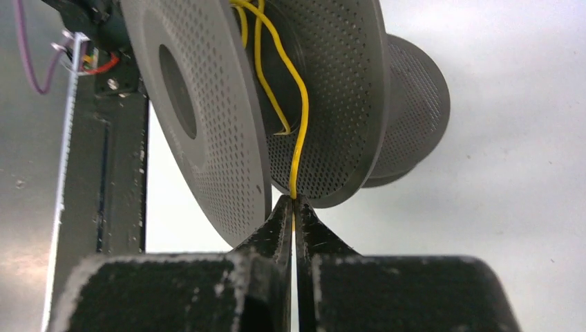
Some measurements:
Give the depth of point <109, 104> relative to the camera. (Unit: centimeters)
46.4 centimeters
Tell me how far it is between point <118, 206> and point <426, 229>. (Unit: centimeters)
42.1 centimeters
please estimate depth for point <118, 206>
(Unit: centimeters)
41.7 centimeters
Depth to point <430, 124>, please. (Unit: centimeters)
35.1 centimeters
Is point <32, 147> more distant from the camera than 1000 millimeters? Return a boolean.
false
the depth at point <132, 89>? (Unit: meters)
0.462 meters
